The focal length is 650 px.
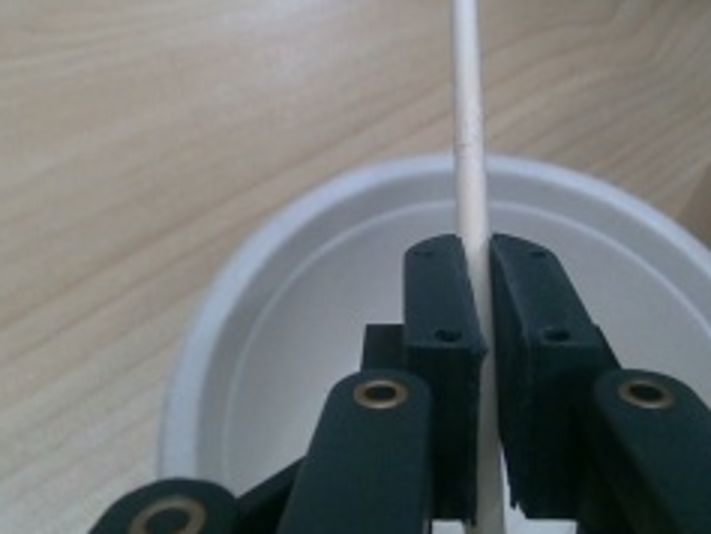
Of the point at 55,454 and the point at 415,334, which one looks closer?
the point at 415,334

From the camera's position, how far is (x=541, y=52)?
0.819ft

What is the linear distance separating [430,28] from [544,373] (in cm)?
20.5

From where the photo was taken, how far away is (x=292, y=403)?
0.157m

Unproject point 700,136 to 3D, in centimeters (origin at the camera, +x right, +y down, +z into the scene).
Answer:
(13.0, -4.9, 23.3)

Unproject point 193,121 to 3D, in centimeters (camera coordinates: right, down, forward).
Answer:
(-5.3, -4.8, 21.9)

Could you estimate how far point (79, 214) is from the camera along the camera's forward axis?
0.198m

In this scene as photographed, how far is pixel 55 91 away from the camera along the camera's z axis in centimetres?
22.1

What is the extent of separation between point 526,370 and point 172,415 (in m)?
0.072

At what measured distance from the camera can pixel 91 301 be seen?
0.184m

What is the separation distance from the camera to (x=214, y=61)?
9.18 inches

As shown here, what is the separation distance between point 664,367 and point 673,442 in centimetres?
10.4

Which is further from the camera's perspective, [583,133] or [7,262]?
[583,133]

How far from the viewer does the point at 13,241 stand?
19.2 centimetres

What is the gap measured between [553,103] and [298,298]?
0.139m

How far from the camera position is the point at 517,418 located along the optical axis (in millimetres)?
81

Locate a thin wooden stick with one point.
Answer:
(466,88)

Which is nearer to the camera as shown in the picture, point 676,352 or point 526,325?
point 526,325
